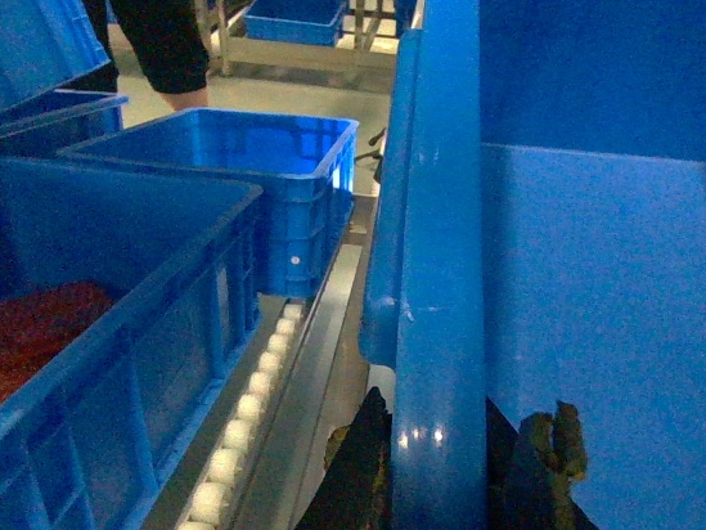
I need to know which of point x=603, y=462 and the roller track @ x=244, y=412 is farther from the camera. The roller track @ x=244, y=412
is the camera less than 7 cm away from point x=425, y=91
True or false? False
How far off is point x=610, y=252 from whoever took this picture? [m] About 0.283 m
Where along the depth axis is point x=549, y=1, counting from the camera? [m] About 0.290 m
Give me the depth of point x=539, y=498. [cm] About 6.5 cm
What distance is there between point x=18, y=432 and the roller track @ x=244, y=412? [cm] About 26.3 cm
